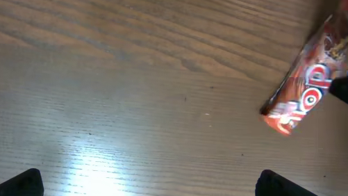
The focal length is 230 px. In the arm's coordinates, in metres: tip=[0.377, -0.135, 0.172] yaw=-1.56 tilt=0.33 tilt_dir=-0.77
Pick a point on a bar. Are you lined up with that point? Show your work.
Bar: at (303, 95)
Spot straight below the gripper: (112, 98)
Gap right in the image ≈ 0.257 m
Gap up in the image ≈ -0.003 m
Image right, in the arm's axes = (cos(yaw), sin(yaw)) = (cos(-1.56), sin(-1.56)) = (0.011, -1.000)
Image up, in the arm's axes = (-sin(yaw), cos(yaw)) = (1.000, 0.011)
Move = gap right × image right + gap up × image up = 0.257 × (0.011, -1.000) + (-0.003) × (1.000, 0.011) = (0.000, -0.257) m
Goal = tip + move = (0.377, -0.135) + (0.000, -0.257) = (0.377, -0.392) m
Length of the move = √(0.000² + (-0.257)²) = 0.257 m
Lined up (within 0.02 m)? 0.257 ≥ 0.02, so no
